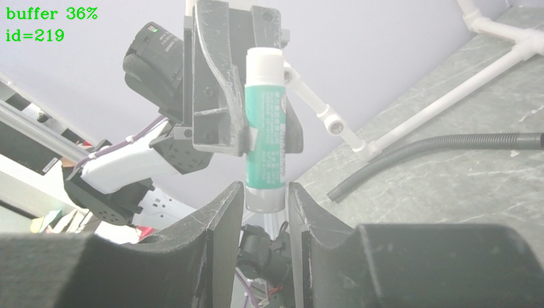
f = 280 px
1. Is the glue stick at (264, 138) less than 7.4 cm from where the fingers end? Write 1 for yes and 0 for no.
1
